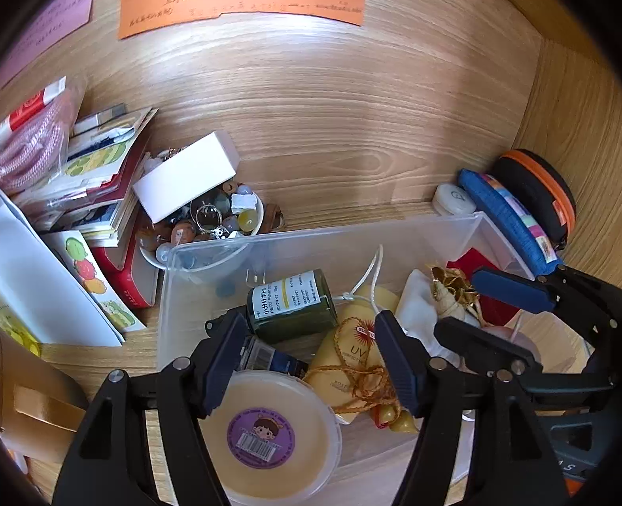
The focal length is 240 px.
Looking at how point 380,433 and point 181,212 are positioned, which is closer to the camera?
point 380,433

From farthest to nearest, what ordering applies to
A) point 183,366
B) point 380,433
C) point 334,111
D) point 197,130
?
1. point 334,111
2. point 197,130
3. point 380,433
4. point 183,366

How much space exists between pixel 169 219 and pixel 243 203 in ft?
0.203

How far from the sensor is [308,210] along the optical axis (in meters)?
0.279

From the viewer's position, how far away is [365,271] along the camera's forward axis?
0.181 metres

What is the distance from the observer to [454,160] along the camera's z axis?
0.926ft

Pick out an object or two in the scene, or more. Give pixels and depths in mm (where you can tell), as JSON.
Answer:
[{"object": "green bottle", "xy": [291, 304], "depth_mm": 140}, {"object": "round cream tub", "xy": [267, 432], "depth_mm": 80}, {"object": "clear plastic bin", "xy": [390, 231]}, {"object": "blue Max box", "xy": [271, 355], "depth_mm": 138}, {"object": "white box", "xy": [184, 183], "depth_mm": 140}, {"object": "yellow pouch", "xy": [354, 353], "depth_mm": 142}]

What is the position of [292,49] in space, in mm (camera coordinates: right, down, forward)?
(-15, -169, 149)

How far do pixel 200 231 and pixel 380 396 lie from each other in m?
0.161

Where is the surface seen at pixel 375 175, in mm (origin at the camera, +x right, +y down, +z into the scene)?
(77, -91, 272)

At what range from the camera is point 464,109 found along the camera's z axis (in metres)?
0.224

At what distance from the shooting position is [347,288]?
182 mm

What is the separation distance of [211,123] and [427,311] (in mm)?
222

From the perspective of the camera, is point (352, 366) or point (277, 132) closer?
point (352, 366)

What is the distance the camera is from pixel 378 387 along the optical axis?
125 millimetres

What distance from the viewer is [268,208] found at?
24.2cm

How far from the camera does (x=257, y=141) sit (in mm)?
205

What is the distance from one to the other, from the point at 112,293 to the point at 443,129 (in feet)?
1.222
